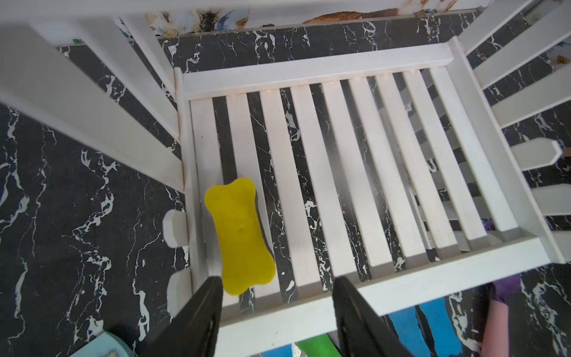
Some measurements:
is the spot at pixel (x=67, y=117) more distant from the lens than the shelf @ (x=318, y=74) no
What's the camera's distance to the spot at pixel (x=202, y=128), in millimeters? 174 mm
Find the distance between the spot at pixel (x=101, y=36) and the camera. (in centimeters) 8.6 cm
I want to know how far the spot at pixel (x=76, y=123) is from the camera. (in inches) 2.5 in
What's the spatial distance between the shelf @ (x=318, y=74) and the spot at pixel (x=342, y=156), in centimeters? 7.6 cm
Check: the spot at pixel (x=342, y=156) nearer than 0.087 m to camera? no
